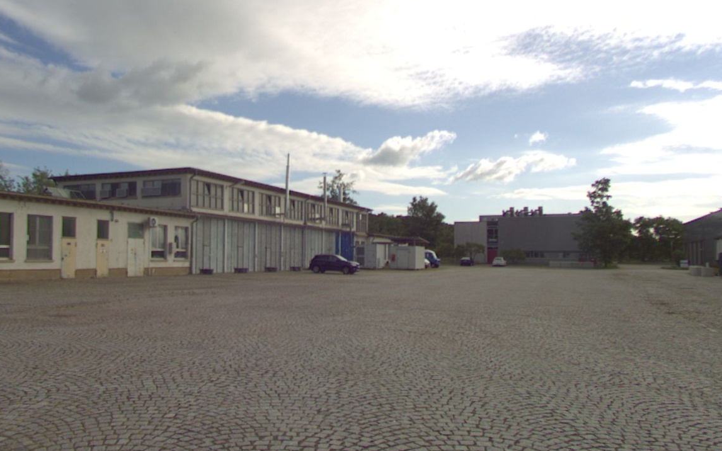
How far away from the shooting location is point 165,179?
1714 inches

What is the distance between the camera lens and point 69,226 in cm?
3305

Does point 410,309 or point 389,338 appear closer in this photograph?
point 389,338

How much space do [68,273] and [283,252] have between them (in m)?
27.1

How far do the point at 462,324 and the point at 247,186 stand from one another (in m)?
38.9

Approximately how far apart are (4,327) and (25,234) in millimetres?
20669

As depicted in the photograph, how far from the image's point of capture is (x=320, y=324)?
42.0ft

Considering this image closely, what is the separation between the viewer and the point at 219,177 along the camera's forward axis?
152 ft

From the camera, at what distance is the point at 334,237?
70.5 metres

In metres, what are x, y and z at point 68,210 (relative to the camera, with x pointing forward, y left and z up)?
(31.84, 15.54, 0.82)

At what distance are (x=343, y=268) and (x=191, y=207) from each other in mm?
14833

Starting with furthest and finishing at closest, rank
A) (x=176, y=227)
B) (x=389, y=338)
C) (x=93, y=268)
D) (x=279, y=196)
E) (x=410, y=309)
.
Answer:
(x=279, y=196)
(x=176, y=227)
(x=93, y=268)
(x=410, y=309)
(x=389, y=338)

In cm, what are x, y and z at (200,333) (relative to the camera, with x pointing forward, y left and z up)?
(1051, 275, -180)

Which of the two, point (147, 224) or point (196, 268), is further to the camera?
point (196, 268)

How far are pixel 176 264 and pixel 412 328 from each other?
3132cm

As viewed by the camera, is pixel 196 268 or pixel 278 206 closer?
pixel 196 268

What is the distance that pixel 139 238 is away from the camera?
123 ft

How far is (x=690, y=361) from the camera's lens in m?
9.85

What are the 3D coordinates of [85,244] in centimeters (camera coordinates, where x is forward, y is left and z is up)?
(3291, 1513, -100)

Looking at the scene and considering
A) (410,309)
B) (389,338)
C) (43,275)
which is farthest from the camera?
(43,275)

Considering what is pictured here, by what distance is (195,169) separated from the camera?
141 feet

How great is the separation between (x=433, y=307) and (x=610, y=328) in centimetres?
588

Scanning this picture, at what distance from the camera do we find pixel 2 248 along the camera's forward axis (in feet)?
91.6
